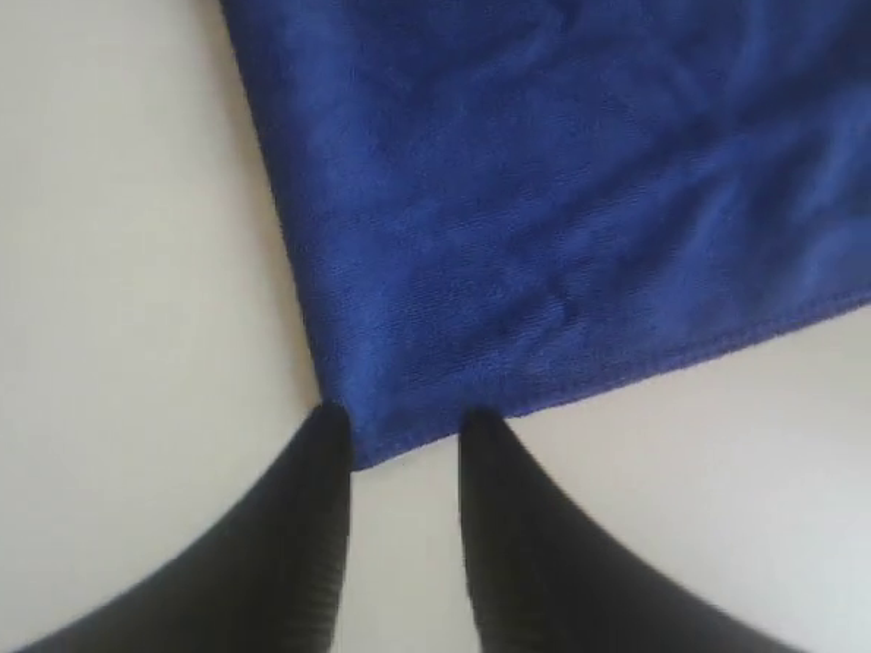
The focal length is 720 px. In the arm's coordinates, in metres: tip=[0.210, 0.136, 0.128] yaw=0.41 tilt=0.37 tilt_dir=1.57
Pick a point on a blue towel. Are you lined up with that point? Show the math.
Blue towel: pixel (570, 176)
Going straight down, the gripper lands at: (347, 372)
Gap right in the picture ~ 0.074 m
Gap up in the picture ~ 0.065 m
Picture right, in the arm's axes = (cos(yaw), sin(yaw)) = (cos(0.41), sin(0.41)) = (0.917, 0.399)
Picture up, in the arm's axes = (-sin(yaw), cos(yaw)) = (-0.399, 0.917)
Move = gap right * picture right + gap up * picture up = 0.074 * (0.917, 0.399) + 0.065 * (-0.399, 0.917) = (0.042, 0.089) m
New position = tip + move = (0.210, 0.136) + (0.042, 0.089) = (0.252, 0.225) m
Distance to move = sqrt(0.042**2 + 0.089**2) = 0.098 m
Lined up (within 0.02 m)? 0.098 >= 0.02, so no
